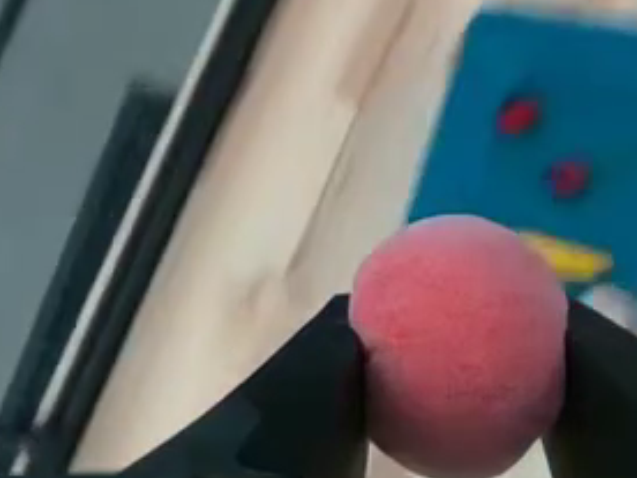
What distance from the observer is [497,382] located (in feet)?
0.28

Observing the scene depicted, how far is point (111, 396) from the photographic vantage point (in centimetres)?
53.8

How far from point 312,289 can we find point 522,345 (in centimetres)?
39.6

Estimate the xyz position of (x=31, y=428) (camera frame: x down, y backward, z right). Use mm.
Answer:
(129, -537, -196)

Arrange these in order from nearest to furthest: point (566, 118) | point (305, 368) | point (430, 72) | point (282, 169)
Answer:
point (305, 368), point (566, 118), point (430, 72), point (282, 169)

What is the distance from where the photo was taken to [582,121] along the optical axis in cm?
41.9

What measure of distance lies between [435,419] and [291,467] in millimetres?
31

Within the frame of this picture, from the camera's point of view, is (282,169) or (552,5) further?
(282,169)

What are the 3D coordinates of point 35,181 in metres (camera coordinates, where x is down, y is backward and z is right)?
(-0.142, -1.863, -0.679)

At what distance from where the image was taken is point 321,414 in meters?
0.07

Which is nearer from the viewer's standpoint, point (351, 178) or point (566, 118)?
point (566, 118)

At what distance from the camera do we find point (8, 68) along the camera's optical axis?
6.444ft

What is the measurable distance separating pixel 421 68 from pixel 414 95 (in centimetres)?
1.9

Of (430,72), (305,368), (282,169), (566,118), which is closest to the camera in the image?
(305,368)

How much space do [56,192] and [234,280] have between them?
4.725ft

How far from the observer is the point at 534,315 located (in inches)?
3.48

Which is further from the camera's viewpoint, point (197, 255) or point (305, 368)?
point (197, 255)

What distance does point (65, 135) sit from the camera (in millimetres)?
1841

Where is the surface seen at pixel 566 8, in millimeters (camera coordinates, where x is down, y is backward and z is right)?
(-140, -435, 150)

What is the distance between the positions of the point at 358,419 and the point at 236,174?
1.460 ft

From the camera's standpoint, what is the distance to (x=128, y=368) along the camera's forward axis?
0.54 metres

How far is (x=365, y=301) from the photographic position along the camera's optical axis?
9.3 centimetres
